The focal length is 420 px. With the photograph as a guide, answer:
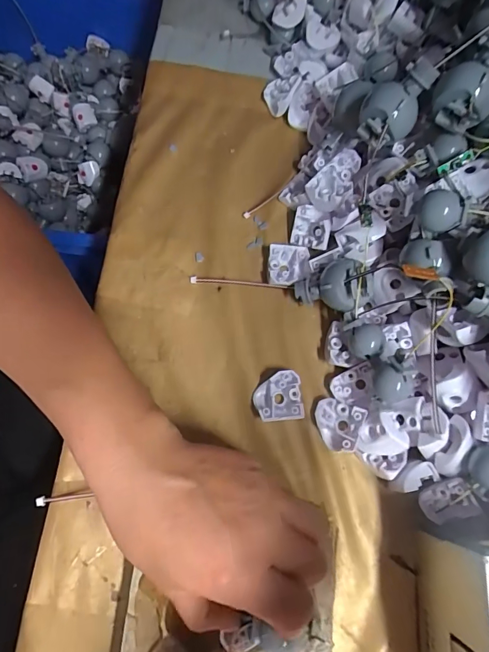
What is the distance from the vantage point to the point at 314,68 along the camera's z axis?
36.2cm

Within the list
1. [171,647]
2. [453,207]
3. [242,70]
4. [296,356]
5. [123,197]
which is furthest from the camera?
[242,70]

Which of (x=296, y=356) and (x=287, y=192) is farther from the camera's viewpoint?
(x=287, y=192)

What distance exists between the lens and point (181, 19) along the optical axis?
418 millimetres

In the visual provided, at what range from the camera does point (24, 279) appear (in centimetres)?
23.0

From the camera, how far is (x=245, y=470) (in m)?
0.208

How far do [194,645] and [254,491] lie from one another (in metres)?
0.098

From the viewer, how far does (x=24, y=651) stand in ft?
0.790

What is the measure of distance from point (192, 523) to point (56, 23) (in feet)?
2.898

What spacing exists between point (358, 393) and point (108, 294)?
19.6 cm

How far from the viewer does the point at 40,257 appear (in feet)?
0.795

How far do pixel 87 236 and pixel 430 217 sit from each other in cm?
36.5

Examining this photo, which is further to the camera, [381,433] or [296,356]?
[296,356]

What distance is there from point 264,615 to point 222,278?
8.25 inches

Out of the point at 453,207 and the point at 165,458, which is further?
the point at 453,207

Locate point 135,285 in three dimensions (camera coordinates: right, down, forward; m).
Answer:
(-0.082, -0.030, 0.311)

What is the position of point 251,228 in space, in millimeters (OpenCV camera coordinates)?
(6, -78, 332)

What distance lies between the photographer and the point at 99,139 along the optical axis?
2.036 ft

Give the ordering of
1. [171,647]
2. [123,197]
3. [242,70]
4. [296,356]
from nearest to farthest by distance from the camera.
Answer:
[171,647], [296,356], [123,197], [242,70]

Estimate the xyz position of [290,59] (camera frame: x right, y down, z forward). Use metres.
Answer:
(0.042, -0.247, 0.384)

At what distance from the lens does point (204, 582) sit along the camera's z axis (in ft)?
0.592

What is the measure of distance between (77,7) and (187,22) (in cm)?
41.1

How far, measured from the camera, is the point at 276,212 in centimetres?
33.9
